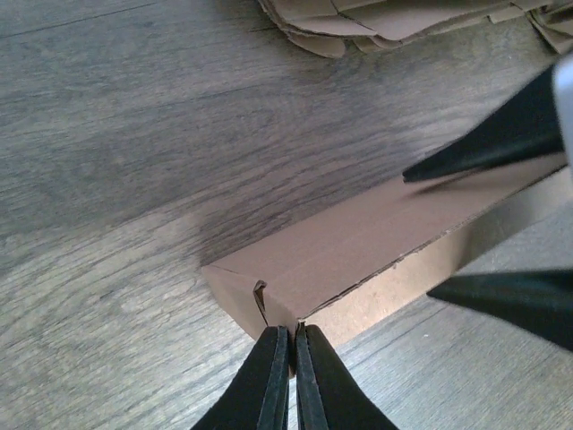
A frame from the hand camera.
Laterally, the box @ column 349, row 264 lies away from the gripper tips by 0.021 metres to the right.
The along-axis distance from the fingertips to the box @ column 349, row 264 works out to 0.036 metres.
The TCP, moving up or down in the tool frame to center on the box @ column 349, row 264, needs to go 0.003 metres up.
